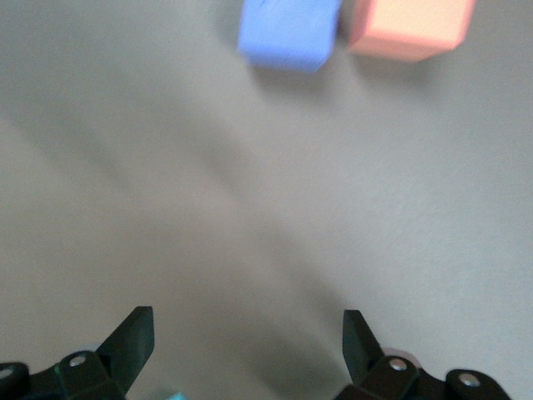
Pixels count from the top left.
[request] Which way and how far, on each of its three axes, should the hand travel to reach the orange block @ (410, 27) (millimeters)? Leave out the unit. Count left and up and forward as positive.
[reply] [-100, 170, 54]
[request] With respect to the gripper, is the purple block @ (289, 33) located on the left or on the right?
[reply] right
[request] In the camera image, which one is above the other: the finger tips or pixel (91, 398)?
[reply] the finger tips
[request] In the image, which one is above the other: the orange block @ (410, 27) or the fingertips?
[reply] the orange block @ (410, 27)
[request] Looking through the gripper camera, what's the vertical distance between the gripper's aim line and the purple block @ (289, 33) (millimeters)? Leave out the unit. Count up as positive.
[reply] 167
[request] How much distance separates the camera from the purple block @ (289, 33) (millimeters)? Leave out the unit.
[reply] 206
